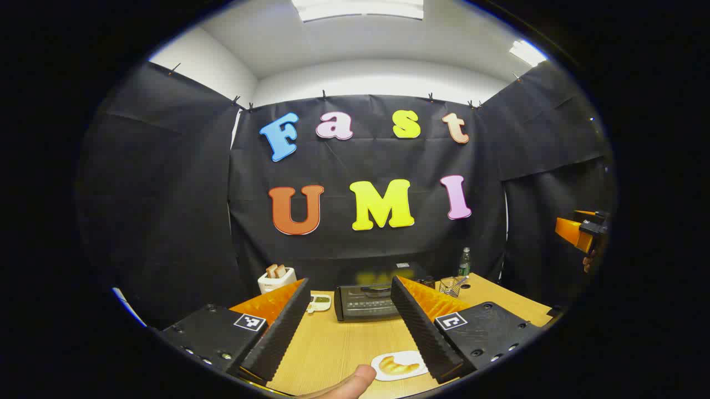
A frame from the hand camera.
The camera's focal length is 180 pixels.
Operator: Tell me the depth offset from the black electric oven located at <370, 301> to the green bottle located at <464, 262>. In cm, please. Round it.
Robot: 15
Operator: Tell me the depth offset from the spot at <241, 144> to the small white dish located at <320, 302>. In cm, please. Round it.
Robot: -25
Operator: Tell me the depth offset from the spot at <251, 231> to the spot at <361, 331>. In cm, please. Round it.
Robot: -39
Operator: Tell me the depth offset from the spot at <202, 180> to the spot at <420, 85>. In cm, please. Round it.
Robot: 42
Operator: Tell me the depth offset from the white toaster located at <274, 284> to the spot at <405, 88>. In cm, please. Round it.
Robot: 52
